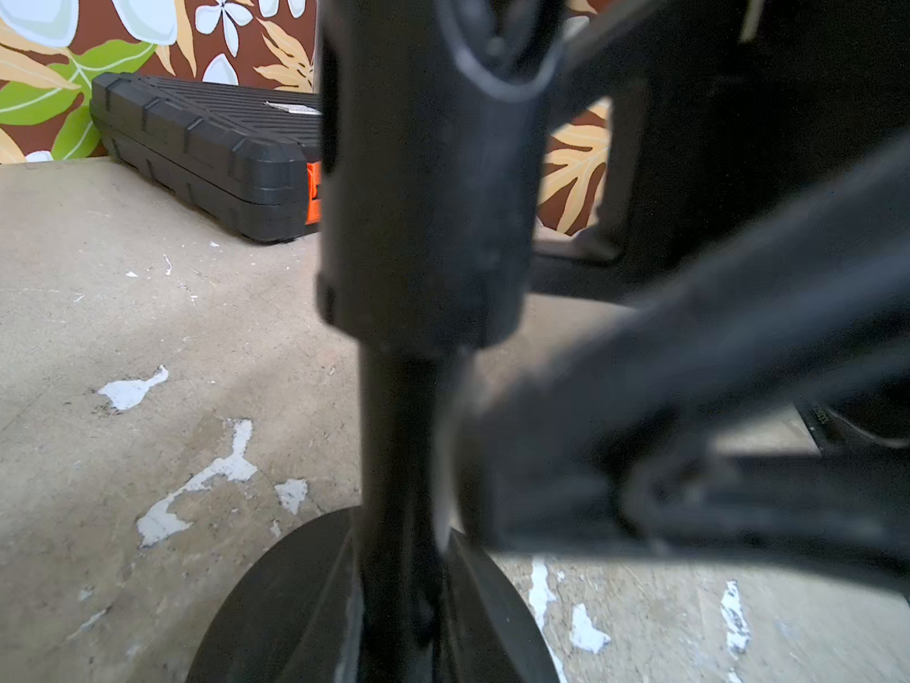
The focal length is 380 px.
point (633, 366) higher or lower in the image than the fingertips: Higher.
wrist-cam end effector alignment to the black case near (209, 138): Left by 15.8 centimetres / up by 8.2 centimetres.
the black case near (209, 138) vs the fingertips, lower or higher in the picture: Higher.
